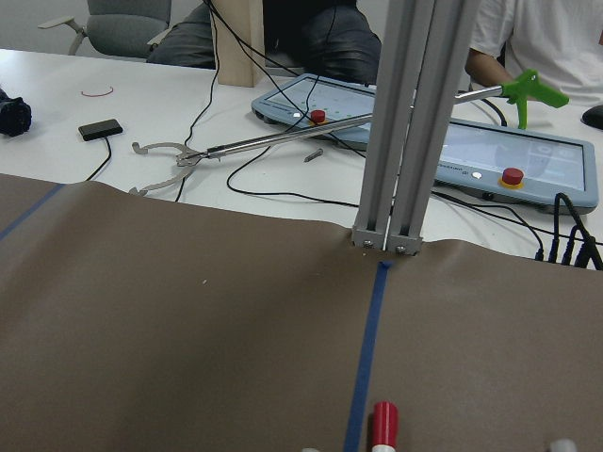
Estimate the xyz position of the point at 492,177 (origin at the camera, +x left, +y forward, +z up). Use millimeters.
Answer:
(-302, 690, 75)

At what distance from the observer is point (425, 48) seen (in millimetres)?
320

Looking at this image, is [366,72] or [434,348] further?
[366,72]

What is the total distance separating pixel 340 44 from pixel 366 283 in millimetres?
918

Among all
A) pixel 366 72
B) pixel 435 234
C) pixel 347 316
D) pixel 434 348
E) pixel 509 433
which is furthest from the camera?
pixel 366 72

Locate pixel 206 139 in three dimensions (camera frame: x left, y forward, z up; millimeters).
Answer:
(187, 854, 166)

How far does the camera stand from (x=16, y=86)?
104.9 centimetres

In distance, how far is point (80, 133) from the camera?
0.867 m

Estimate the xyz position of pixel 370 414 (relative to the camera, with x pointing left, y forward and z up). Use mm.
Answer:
(-50, 315, -138)

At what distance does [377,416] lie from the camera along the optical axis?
12.03 inches

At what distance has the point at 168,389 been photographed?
1.078 feet

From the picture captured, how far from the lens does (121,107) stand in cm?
96.3

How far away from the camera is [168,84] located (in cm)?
107.2

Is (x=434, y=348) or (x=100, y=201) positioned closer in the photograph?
(x=434, y=348)

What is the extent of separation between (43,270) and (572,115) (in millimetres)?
1040

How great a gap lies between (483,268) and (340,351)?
174 mm

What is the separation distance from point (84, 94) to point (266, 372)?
3.048 feet

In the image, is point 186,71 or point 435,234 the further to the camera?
point 186,71

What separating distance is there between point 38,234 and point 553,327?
0.514 m

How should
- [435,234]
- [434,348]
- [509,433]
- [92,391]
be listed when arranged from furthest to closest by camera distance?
[435,234] > [434,348] > [92,391] > [509,433]

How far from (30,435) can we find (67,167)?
0.579 metres

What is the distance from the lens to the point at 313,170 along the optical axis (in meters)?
0.767

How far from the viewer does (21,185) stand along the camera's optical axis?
1.759ft
